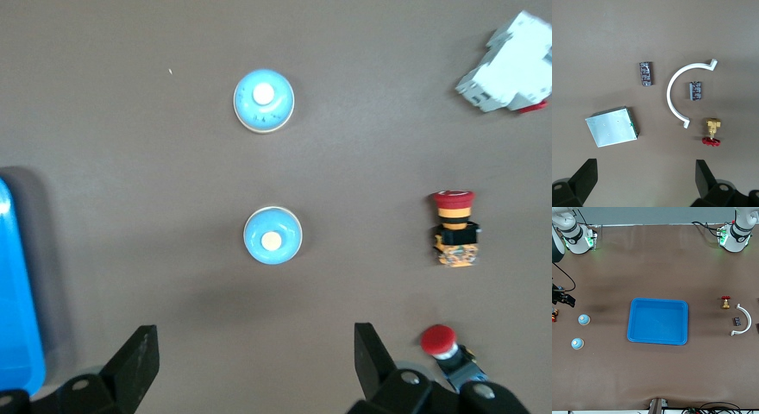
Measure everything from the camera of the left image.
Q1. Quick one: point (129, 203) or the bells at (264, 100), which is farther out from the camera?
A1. Point (129, 203)

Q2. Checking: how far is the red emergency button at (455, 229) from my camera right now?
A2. 33.9 cm

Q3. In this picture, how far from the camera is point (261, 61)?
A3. 35.5 cm

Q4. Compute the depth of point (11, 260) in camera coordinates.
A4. 35.7 cm

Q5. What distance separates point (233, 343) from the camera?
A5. 38.9 cm

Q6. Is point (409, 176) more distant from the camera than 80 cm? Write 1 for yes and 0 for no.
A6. 0

